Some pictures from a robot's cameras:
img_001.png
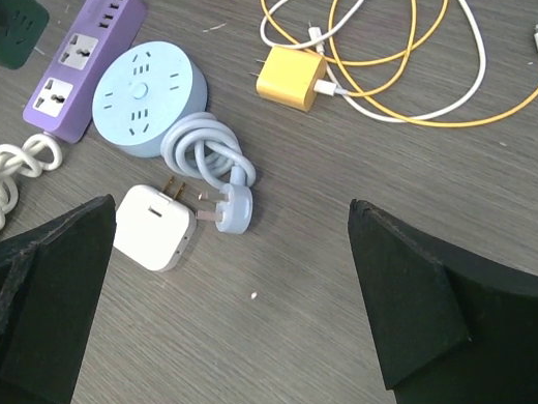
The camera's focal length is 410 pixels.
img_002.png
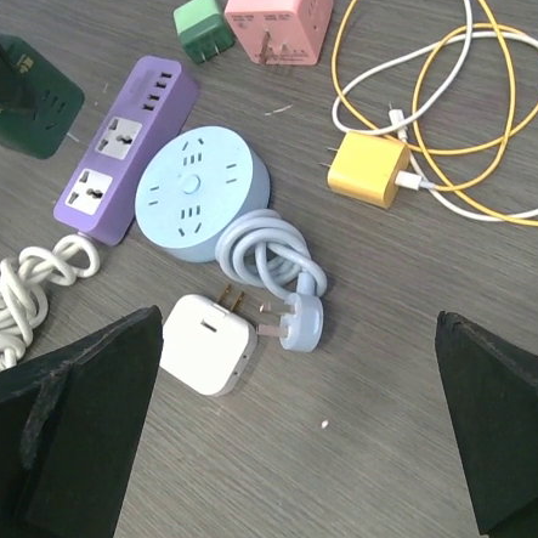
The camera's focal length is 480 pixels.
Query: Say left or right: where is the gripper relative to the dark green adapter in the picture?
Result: right
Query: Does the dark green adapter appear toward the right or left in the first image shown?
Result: left
